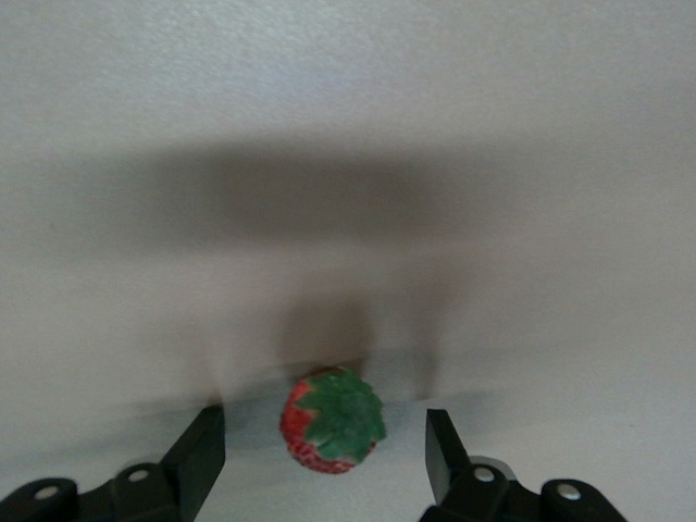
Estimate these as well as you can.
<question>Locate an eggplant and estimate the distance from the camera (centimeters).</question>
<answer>The camera can't see the eggplant from here.</answer>
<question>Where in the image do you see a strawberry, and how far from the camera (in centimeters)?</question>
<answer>332,422, 12.3 cm</answer>
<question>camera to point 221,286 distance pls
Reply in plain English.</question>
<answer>Its depth is about 12.9 cm.</answer>
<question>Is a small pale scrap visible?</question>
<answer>No</answer>
